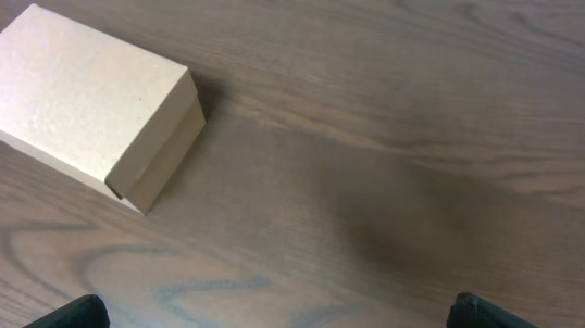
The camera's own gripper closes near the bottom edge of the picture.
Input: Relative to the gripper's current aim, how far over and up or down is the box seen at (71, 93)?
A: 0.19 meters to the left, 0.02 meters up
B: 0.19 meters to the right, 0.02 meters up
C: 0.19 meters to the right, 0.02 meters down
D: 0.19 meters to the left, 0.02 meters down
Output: A
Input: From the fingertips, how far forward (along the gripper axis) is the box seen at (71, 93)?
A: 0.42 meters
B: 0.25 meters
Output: B
